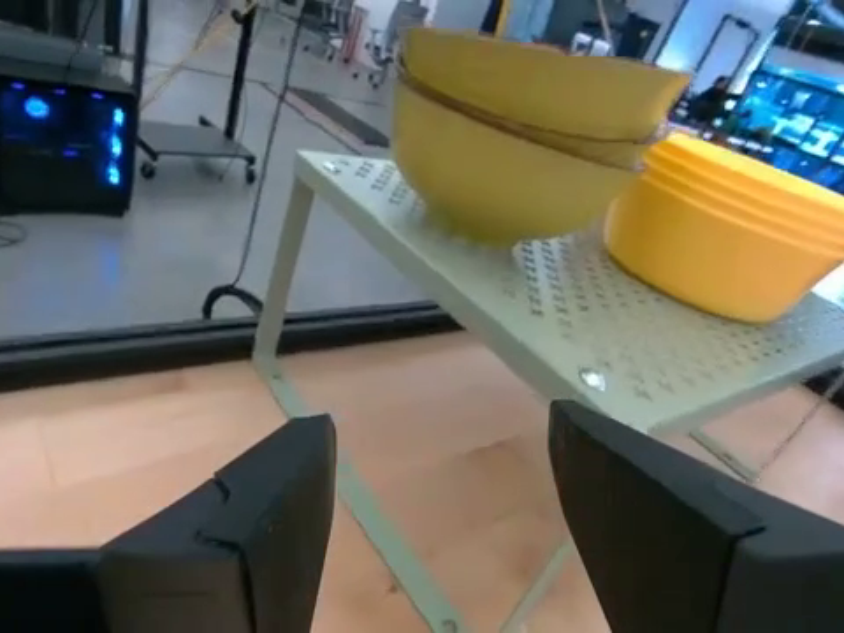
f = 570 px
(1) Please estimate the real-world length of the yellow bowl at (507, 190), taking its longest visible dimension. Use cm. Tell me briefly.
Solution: Looks like 9.0 centimeters.
